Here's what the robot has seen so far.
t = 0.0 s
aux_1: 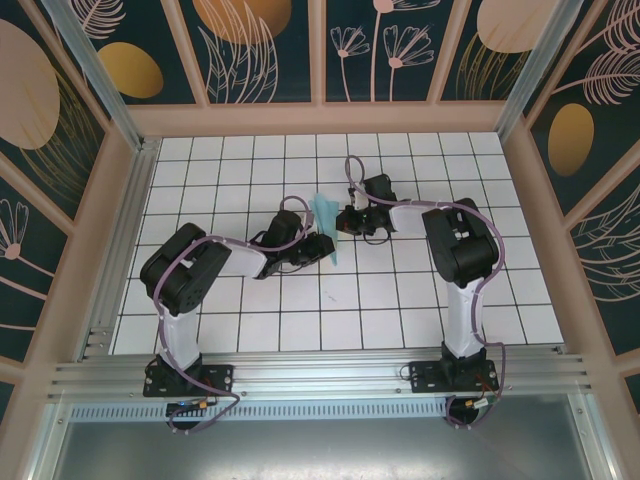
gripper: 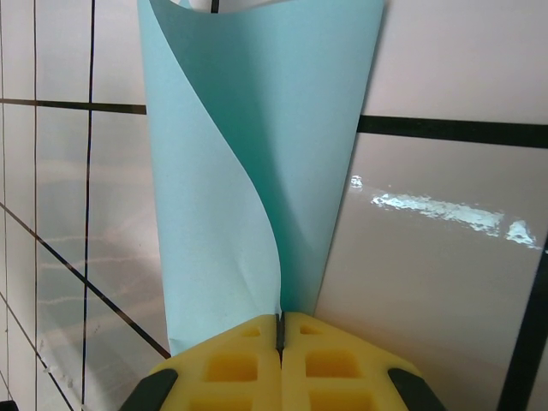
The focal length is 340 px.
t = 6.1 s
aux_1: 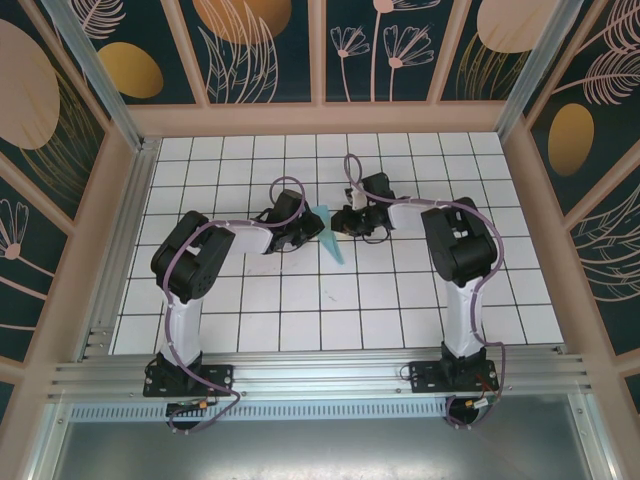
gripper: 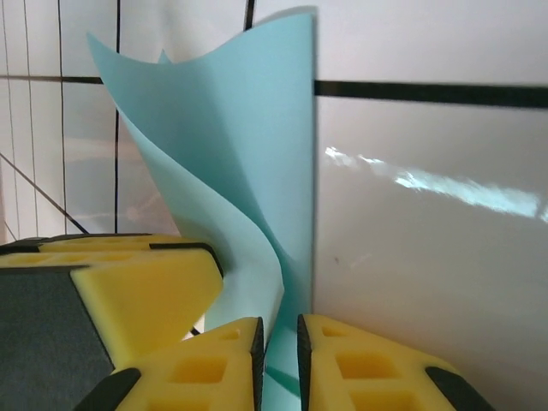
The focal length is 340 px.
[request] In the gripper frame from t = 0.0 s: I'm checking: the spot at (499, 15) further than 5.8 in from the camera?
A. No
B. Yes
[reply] A. No
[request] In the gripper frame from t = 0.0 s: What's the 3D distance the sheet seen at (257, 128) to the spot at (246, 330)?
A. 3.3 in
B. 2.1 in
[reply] B. 2.1 in
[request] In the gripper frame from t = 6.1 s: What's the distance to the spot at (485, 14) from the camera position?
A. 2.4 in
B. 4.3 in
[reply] A. 2.4 in
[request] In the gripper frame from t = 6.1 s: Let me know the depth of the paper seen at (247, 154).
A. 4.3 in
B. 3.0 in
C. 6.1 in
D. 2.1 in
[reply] A. 4.3 in
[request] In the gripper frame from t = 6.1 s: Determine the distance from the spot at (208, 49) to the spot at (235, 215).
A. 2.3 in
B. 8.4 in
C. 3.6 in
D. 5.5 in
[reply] A. 2.3 in
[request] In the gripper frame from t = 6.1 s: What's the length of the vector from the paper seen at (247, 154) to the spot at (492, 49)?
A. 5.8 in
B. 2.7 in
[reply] B. 2.7 in
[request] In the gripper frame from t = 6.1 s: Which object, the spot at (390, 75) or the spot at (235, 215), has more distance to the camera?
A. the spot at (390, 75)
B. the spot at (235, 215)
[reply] B. the spot at (235, 215)
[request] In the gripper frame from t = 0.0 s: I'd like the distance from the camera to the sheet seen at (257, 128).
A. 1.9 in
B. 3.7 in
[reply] B. 3.7 in
